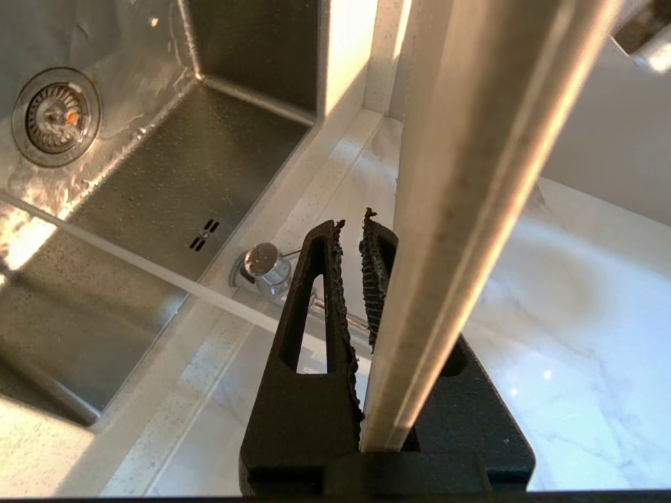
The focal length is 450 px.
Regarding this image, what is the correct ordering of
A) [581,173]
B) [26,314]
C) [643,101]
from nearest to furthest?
[26,314] < [643,101] < [581,173]

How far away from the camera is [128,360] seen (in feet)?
1.501

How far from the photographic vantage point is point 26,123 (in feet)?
1.394

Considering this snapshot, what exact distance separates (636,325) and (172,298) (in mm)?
577

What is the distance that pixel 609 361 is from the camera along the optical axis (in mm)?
570

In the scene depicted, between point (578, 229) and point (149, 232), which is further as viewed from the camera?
point (578, 229)

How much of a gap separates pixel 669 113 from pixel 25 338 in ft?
2.569

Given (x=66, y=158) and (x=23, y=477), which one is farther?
(x=66, y=158)

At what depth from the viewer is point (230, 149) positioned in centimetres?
58.1

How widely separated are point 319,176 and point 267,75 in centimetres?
15.8

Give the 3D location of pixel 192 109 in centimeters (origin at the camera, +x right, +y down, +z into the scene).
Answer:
(-19.6, -19.3, 60.4)

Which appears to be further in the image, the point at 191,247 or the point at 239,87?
the point at 239,87

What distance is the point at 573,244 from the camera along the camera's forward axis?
2.143ft

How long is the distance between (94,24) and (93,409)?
1.278 ft

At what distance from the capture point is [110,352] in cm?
45.8

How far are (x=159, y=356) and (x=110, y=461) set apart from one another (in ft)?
0.385

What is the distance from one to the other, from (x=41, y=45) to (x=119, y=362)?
0.317m

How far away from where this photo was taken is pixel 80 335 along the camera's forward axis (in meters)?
0.460

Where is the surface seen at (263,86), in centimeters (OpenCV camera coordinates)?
(-10.0, -22.5, 61.3)

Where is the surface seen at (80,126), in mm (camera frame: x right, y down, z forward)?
(-284, -139, 486)

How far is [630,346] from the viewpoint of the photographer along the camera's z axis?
22.89 inches

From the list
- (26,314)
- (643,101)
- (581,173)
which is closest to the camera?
(26,314)

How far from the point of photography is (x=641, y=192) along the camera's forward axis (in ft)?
2.150
